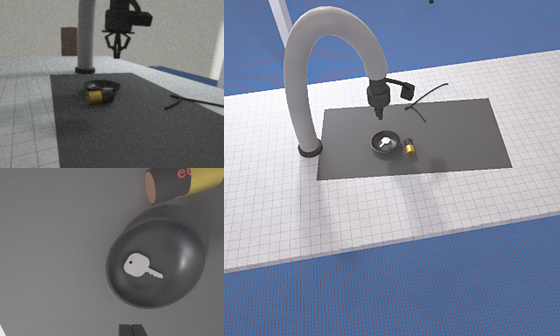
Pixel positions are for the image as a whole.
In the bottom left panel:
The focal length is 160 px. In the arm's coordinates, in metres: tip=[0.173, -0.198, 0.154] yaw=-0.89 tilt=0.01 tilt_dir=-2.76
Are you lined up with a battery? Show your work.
Battery: at (179, 182)
Spot straight below the gripper: (116, 279)
Error right in the image ~ 0.047 m
Error up in the image ~ 0.106 m
Image right, in the arm's axes = (cos(yaw), sin(yaw)) = (cos(-0.89), sin(-0.89)) = (0.629, -0.777)
Image up, in the arm's axes = (-sin(yaw), cos(yaw)) = (0.777, 0.629)
Move = error right * image right + error up * image up = 0.047 * (0.629, -0.777) + 0.106 * (0.777, 0.629) = (0.112, 0.030) m
Target = tip + move = (0.173, -0.198) + (0.112, 0.030) = (0.285, -0.168) m
Length of the move = sqrt(0.112**2 + 0.030**2) = 0.116 m
Lined up (within 0.02 m)? 0.116 >= 0.02, so no
